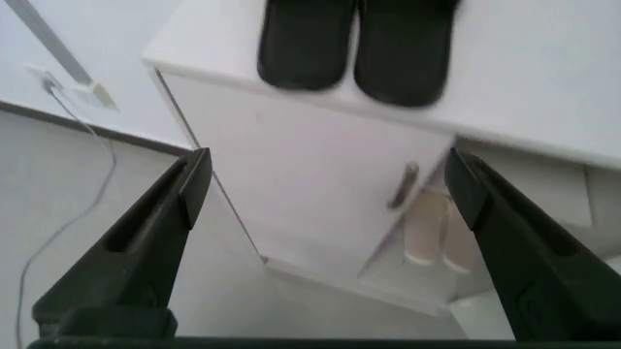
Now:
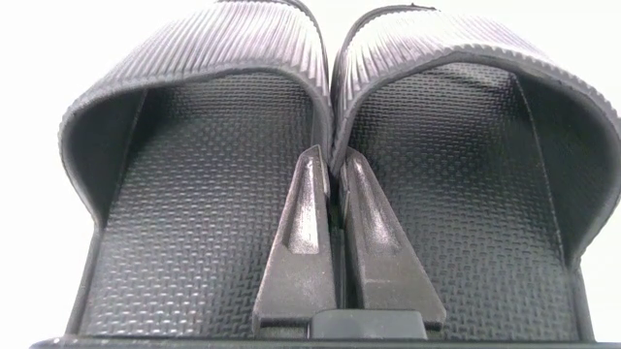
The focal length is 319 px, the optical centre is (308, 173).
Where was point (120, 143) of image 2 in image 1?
out of view
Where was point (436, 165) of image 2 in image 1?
out of view
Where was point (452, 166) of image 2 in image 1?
out of view
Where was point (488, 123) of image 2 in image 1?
out of view
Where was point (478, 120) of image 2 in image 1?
out of view
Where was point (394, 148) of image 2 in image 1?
out of view
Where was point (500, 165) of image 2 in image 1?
out of view
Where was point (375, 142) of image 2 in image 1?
out of view
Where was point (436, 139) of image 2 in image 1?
out of view
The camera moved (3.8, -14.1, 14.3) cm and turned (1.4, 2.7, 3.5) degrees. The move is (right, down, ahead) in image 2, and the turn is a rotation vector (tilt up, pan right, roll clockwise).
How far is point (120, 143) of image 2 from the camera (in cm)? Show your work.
Match in image 1: out of view, so can't triangulate
Depth by eye ~ 11.8 cm
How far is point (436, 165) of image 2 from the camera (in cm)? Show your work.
Match in image 1: out of view, so can't triangulate
Depth by eye ~ 12.1 cm
